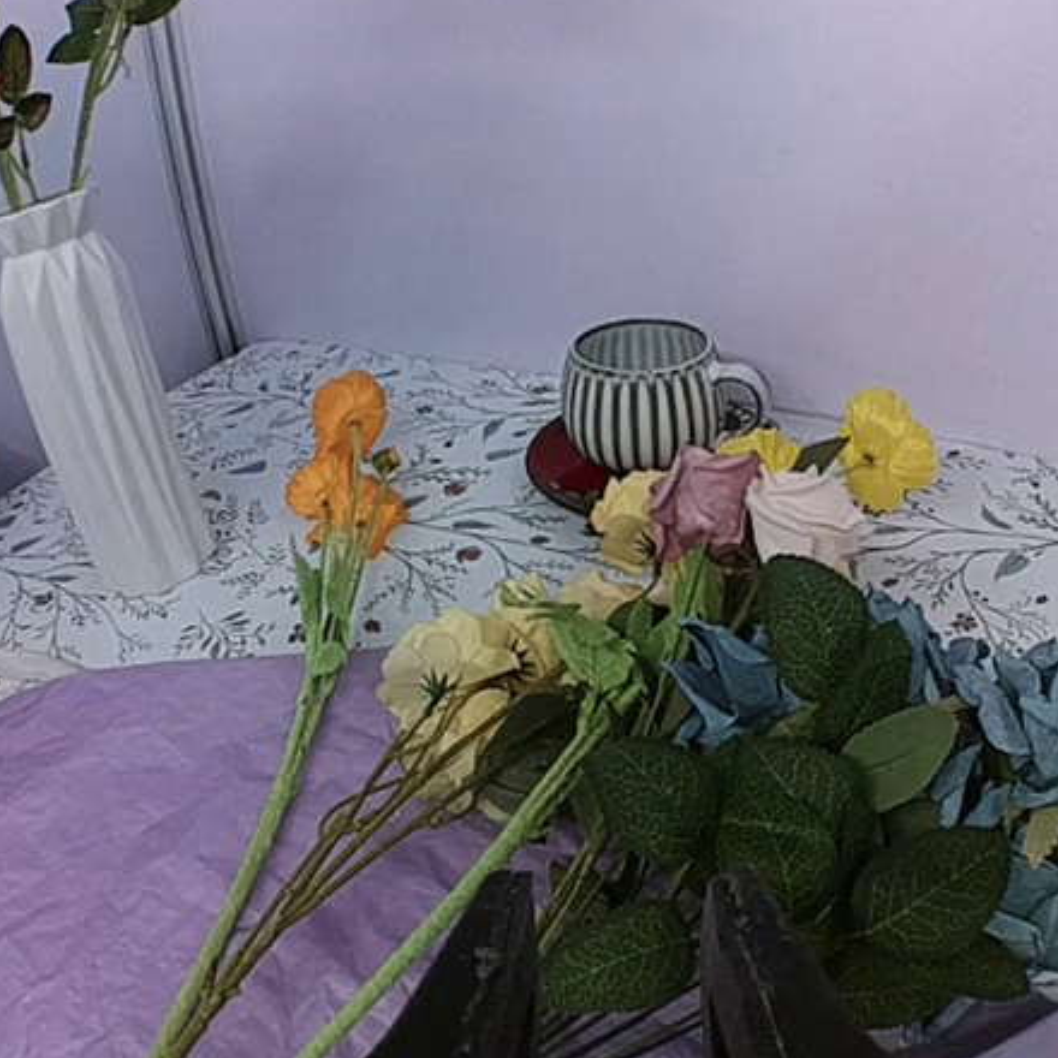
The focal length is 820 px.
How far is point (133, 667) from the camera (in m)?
0.37
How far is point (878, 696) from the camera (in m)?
0.24
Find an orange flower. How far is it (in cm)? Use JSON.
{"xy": [349, 402], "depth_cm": 51.8}
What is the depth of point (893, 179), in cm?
46.3
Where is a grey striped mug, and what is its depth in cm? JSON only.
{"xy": [643, 395], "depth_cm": 45.9}
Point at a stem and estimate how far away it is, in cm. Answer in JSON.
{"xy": [559, 780], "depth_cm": 27.4}
